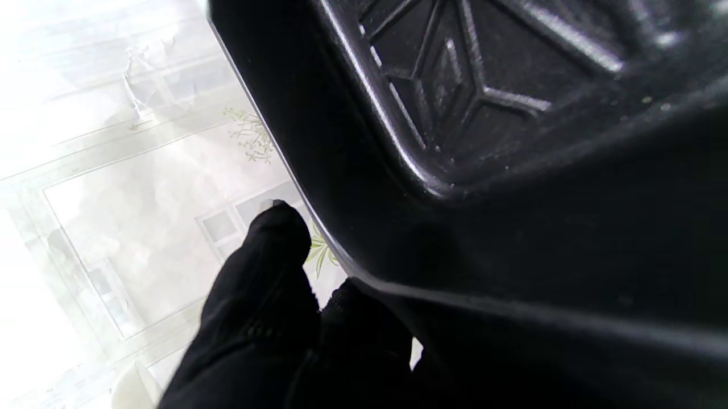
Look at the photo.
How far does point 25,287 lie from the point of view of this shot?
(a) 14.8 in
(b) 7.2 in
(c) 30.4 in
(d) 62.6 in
a
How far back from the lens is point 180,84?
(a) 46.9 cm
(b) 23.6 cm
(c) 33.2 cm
a
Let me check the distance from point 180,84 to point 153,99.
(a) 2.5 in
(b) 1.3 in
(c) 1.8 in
c
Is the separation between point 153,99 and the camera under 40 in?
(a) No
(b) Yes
b
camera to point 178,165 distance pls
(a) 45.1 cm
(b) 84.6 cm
a
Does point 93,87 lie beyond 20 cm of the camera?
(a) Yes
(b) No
a
